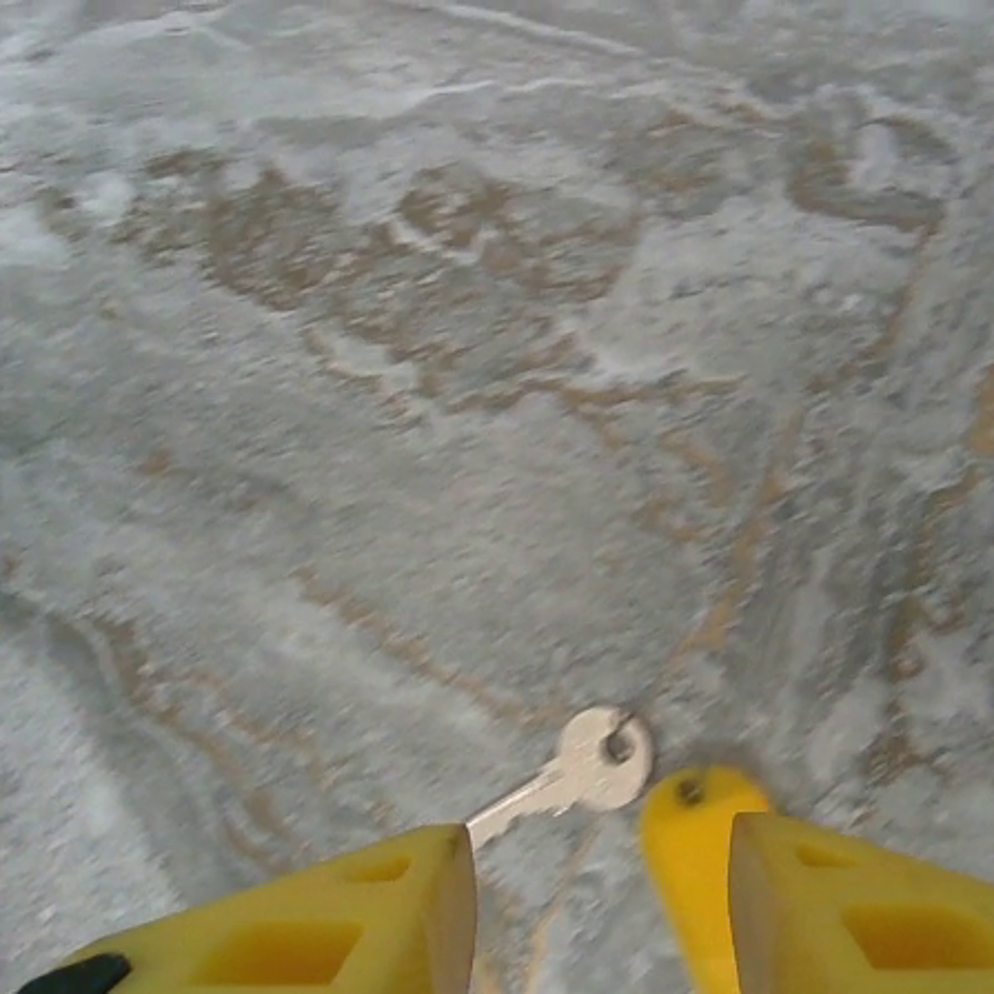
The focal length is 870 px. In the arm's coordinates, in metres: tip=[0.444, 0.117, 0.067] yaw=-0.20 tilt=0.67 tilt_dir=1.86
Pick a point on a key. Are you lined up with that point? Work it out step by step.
Key: at (602, 764)
Where the gripper would land if lowered vertically: (700, 797)
Offset right in the image ≈ -0.017 m
Offset up in the image ≈ 0.004 m
Image right, in the arm's axes = (cos(yaw), sin(yaw)) = (cos(-0.20), sin(-0.20)) = (0.980, -0.199)
Image up, in the arm's axes = (-sin(yaw), cos(yaw)) = (0.199, 0.980)
Move = offset right · image right + offset up · image up = -0.017 · (0.980, -0.199) + 0.004 · (0.199, 0.980) = (-0.016, 0.007) m
Goal = tip + move = (0.444, 0.117) + (-0.016, 0.007) = (0.428, 0.124) m
Length of the move = √((-0.016)² + 0.007²) = 0.017 m
Lined up (within 0.02 m)? 0.017 < 0.02, so yes
